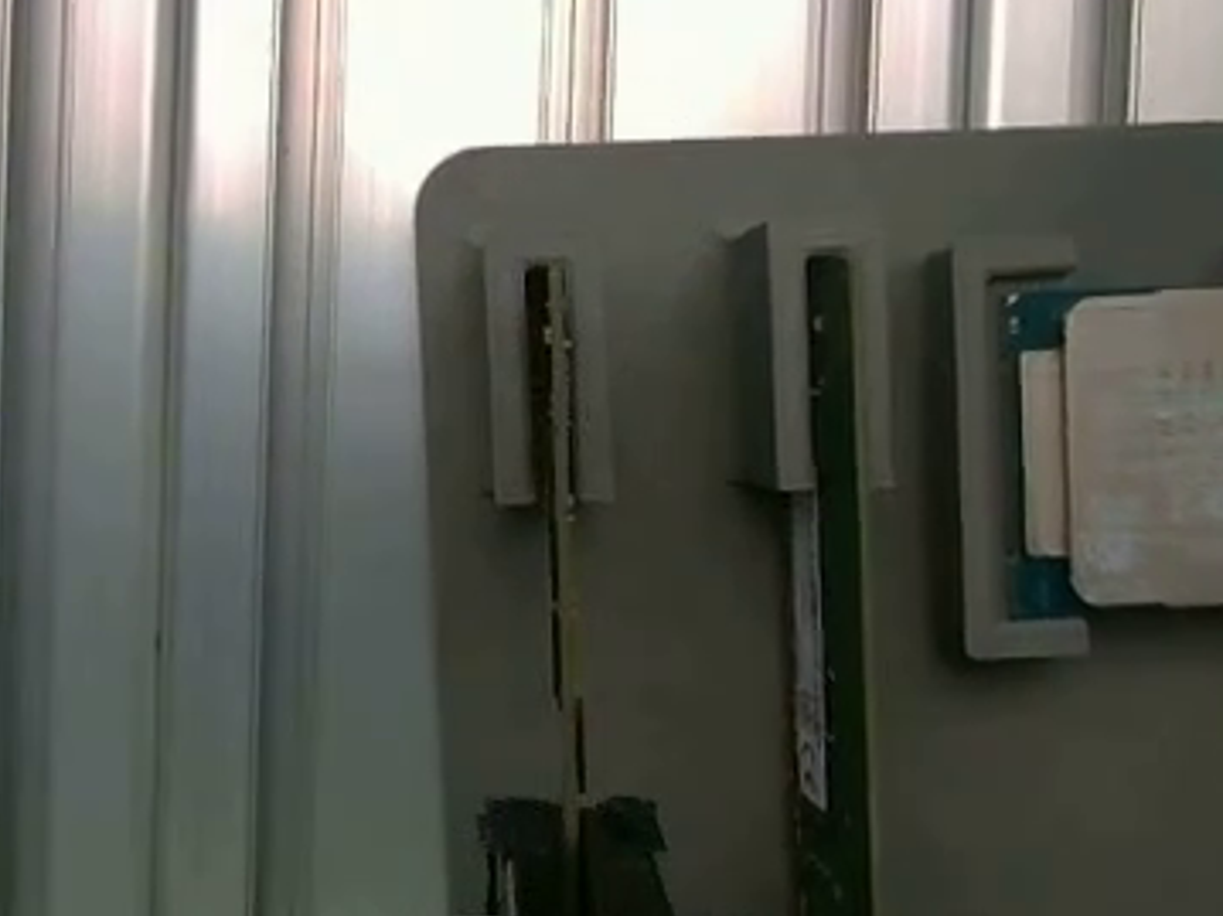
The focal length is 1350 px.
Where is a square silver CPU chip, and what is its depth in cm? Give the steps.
Position in the image: (1207, 454)
Endpoints: (1205, 289), (1217, 602)
Size in pixels = √((1217 − 1205)² + (602 − 289)²) = 313 px
Real size ≈ 4.2 cm
Distance from the camera = focal length × real size / size in pixels = 1350 × 4.2 / 313 = 18.1 cm
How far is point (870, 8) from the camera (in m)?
0.201
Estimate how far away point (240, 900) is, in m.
0.200
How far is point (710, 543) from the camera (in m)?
0.190
